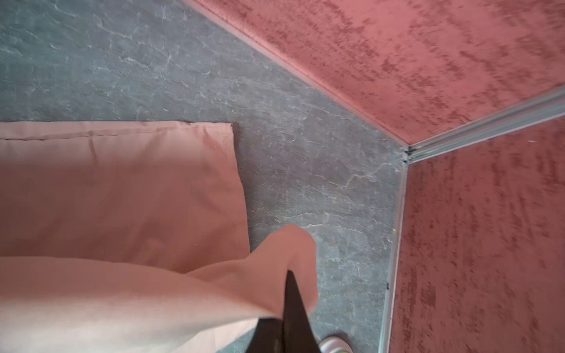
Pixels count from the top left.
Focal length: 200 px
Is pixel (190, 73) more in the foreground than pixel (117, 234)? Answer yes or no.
no
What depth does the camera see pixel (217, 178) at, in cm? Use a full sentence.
From where the picture was taken, pixel (217, 178) is about 33.7 cm away.
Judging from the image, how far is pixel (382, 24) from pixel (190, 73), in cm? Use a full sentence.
Pixel (382, 24) and pixel (190, 73) are 34.9 cm apart.
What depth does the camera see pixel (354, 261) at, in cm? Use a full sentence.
Along the camera's viewing axis, pixel (354, 261) is 39.9 cm out.
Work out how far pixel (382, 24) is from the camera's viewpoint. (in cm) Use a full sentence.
From the viewpoint of this photo, pixel (382, 24) is 33.9 cm away.
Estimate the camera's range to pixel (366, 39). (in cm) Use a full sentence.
The distance from the camera to pixel (366, 39) is 36.8 cm.
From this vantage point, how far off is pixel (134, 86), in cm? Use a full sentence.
The range from the camera to pixel (134, 86) is 32.8 cm.
